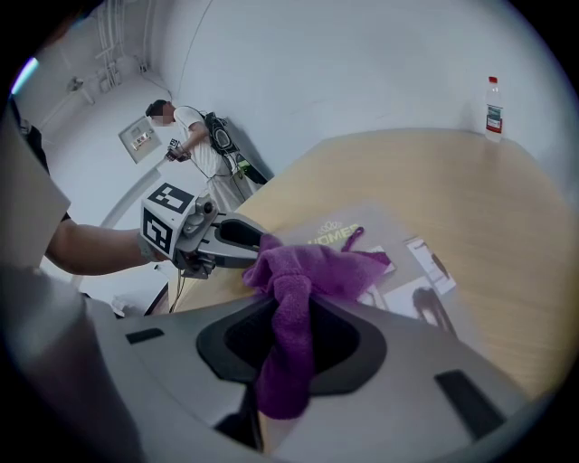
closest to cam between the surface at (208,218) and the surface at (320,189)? The surface at (208,218).
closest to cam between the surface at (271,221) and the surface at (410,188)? The surface at (410,188).
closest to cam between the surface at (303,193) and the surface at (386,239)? The surface at (386,239).
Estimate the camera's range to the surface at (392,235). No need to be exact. 0.13 m.
